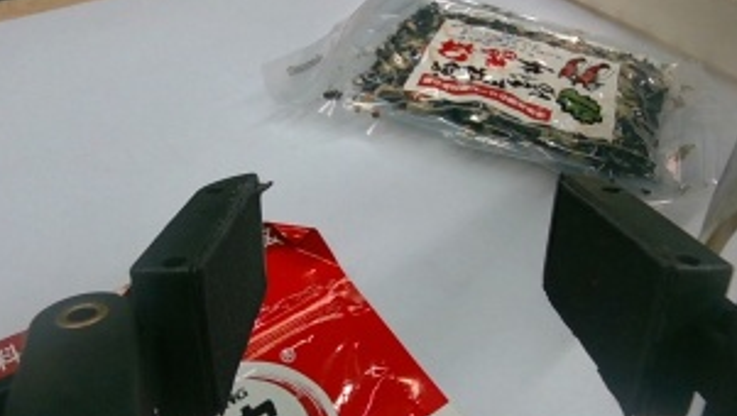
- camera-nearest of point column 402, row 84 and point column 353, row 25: Point column 402, row 84.
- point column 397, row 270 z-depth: 233 mm.
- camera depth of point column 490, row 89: 309 mm.
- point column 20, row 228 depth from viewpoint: 235 mm.
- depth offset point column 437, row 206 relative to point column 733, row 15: -90 mm.
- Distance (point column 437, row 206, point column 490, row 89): 89 mm.
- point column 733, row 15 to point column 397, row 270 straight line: 301 mm.
